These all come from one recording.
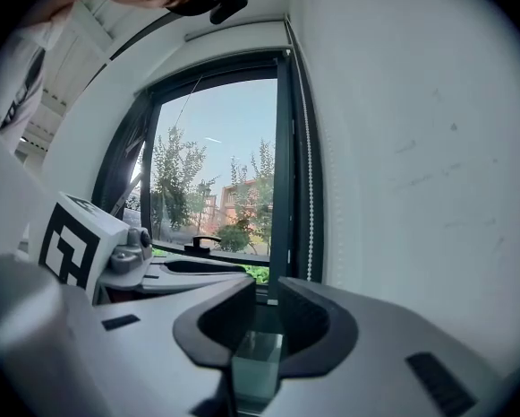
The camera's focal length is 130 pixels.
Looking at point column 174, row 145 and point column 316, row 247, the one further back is point column 174, row 145.
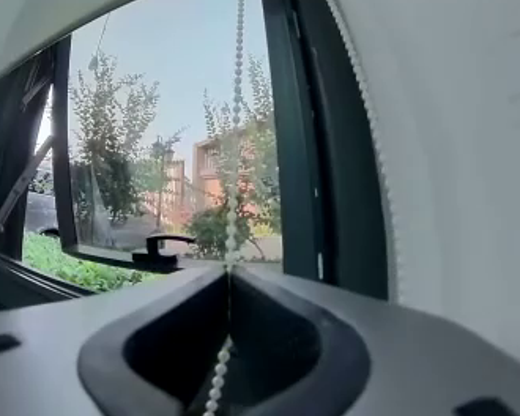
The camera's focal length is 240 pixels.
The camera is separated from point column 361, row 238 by 17.6 cm.
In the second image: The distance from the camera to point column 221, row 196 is 47.3 cm.
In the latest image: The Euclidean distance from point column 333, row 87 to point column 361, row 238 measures 12.6 cm.
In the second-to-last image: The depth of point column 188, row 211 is 52.0 cm.
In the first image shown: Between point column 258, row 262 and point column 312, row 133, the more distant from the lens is point column 258, row 262.
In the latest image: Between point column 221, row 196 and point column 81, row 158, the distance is 42.6 cm.
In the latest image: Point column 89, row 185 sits 54.5 cm from the camera.
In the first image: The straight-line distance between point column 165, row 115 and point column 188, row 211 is 53.1 cm.
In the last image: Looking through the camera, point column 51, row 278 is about 30.8 cm away.
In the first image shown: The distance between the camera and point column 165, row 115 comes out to 54.3 cm.
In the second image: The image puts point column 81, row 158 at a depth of 53.6 cm.
